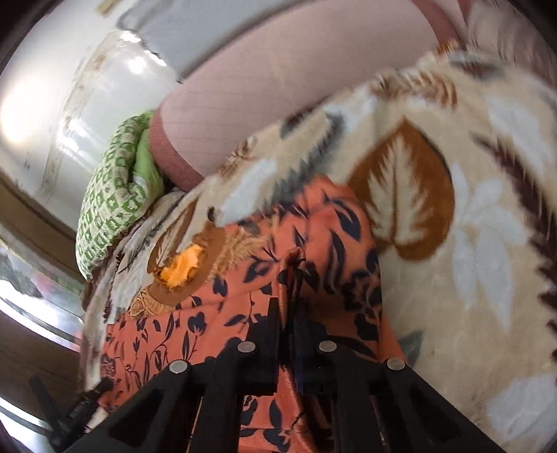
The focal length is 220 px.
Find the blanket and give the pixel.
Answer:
(477,243)

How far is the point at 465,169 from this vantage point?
0.411 ft

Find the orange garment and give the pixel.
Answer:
(333, 236)

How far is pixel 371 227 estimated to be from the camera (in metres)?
0.155

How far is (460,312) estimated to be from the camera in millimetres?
87

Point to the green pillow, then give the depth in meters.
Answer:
(114,203), 0.396 meters

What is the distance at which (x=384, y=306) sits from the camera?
0.391 feet

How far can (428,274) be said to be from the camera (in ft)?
0.368

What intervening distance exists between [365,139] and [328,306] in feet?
0.566

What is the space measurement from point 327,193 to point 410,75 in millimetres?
276

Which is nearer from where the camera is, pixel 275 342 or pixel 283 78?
pixel 275 342

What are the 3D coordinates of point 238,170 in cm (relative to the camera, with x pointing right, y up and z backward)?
(-6.2, 8.8, -33.5)

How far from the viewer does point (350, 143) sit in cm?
21.6

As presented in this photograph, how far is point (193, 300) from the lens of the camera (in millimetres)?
211

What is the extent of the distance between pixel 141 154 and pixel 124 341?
1.440 ft

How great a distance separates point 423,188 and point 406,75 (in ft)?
0.748

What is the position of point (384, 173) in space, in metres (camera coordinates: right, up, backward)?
(0.090, 0.047, -0.173)

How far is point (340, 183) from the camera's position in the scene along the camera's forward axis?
0.196 m

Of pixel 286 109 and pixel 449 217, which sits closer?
pixel 449 217

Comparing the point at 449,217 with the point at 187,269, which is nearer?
the point at 449,217
